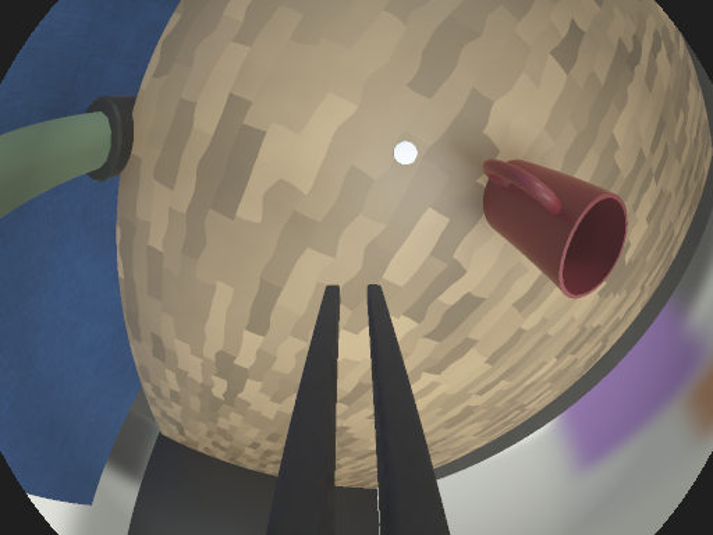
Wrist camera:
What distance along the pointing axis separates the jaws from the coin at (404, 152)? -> 4.1 in
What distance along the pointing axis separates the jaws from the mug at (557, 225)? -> 0.5 in
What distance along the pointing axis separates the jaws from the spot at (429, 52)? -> 4.3 in
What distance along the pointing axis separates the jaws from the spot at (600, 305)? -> 3.9 in
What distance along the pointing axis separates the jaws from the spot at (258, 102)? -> 4.3 in
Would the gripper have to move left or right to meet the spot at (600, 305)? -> Right
